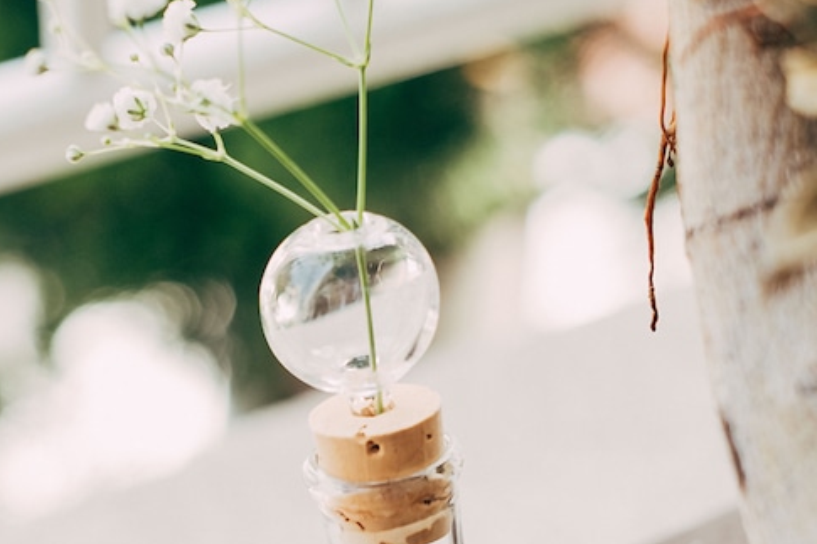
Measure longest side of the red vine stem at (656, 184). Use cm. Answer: 4.8 cm
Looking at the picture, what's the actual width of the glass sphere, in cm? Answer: 3.1 cm
